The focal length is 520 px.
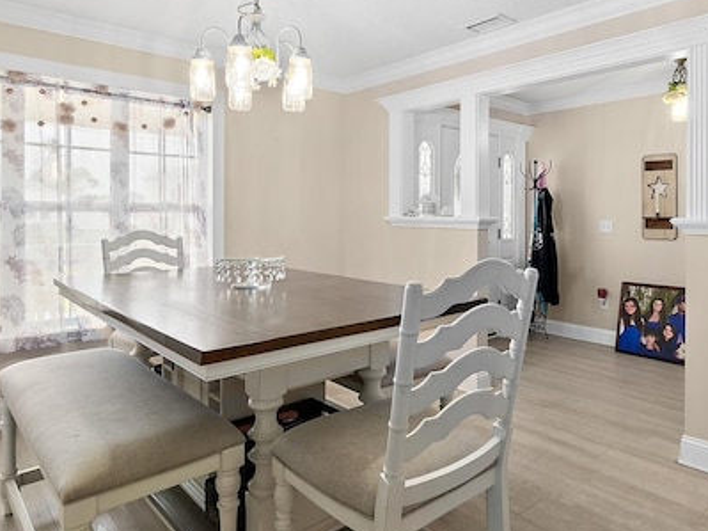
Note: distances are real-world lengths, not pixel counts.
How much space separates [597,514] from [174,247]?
2472mm

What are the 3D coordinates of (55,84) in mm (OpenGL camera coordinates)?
(-1714, 1057, -3076)

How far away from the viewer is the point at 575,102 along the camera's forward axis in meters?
4.69

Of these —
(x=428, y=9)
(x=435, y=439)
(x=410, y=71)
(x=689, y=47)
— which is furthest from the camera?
(x=410, y=71)

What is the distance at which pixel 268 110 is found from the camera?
154 inches

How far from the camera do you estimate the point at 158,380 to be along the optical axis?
6.03 ft

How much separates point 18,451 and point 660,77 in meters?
5.00

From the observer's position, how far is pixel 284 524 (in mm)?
1469

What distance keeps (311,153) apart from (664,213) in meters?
2.99

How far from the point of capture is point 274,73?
2009 mm

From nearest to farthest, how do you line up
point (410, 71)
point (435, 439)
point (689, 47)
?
point (435, 439)
point (689, 47)
point (410, 71)

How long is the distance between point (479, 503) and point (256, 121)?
116 inches

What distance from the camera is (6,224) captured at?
3003 millimetres

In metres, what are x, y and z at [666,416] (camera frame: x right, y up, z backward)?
(1.84, -0.88, -2.94)

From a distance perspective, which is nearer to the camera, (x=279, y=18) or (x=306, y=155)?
(x=279, y=18)

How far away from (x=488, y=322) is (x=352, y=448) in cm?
49

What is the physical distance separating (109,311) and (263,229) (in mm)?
2345

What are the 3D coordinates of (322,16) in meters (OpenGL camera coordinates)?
(-0.18, 1.46, -2.98)

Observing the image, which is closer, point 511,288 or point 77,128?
point 511,288

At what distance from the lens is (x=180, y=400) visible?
1652mm

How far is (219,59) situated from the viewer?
11.8ft

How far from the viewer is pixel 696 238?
2.38 m

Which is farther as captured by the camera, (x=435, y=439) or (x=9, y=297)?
(x=9, y=297)
